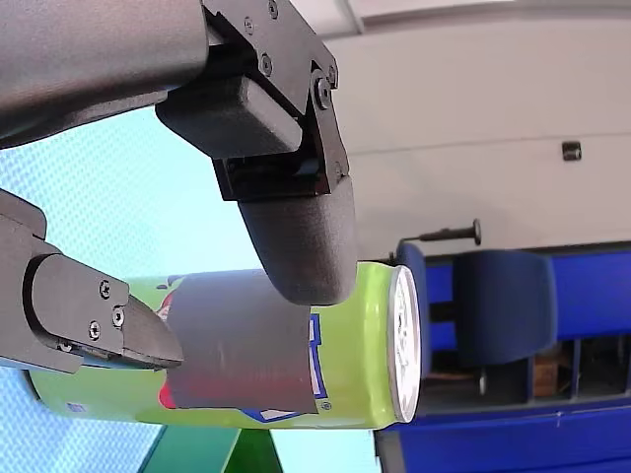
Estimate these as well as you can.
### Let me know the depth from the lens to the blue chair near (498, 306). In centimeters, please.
233.6 centimeters

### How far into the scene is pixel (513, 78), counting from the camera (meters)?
2.234 meters

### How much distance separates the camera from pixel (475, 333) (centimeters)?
237.0 centimeters

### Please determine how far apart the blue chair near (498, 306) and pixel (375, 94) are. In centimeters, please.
92.9 centimeters

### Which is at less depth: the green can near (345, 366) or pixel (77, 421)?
the green can near (345, 366)

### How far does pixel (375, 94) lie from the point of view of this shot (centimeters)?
244.1 centimeters

